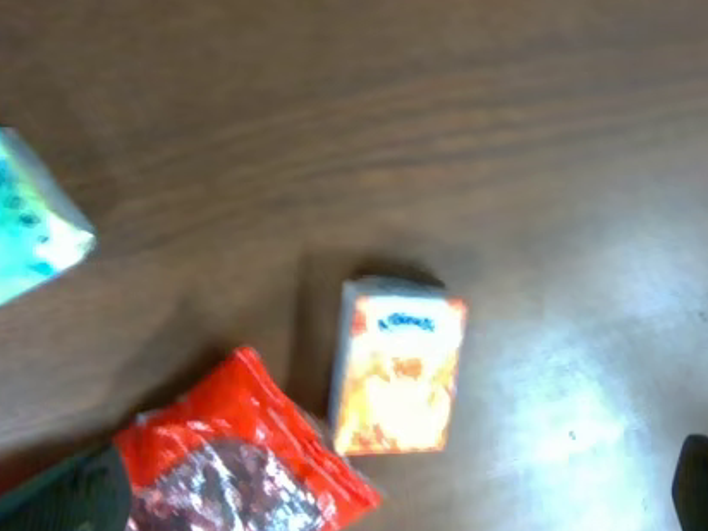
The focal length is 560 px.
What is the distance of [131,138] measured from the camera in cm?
22.7

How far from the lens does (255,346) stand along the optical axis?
25.6 cm

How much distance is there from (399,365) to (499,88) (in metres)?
0.13

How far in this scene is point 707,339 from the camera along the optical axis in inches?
12.19

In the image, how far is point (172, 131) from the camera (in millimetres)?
229

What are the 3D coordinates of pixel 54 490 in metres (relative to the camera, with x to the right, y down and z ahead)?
(-0.041, 0.031, 0.080)

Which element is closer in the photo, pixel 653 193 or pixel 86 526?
pixel 86 526

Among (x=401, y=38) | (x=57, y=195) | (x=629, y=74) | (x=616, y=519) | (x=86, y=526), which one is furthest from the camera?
(x=616, y=519)

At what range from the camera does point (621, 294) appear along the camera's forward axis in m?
0.29

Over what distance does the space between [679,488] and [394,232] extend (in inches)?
7.08

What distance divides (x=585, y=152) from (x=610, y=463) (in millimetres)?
184

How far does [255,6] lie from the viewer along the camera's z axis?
0.23 m

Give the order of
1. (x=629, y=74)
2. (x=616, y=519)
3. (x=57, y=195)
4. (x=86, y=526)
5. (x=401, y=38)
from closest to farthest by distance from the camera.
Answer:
1. (x=86, y=526)
2. (x=57, y=195)
3. (x=401, y=38)
4. (x=629, y=74)
5. (x=616, y=519)

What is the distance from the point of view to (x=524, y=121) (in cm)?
25.8

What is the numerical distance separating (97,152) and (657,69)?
0.26 metres

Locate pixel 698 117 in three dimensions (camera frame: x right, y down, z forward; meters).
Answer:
(0.180, -0.078, 0.276)

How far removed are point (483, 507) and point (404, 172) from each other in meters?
0.19

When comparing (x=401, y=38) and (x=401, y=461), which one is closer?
(x=401, y=38)

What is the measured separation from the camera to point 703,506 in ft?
0.27

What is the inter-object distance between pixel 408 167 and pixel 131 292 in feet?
0.42

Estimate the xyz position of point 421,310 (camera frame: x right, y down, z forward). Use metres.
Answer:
(0.030, 0.019, 0.241)

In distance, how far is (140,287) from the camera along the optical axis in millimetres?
240

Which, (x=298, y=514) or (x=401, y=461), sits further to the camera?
(x=401, y=461)
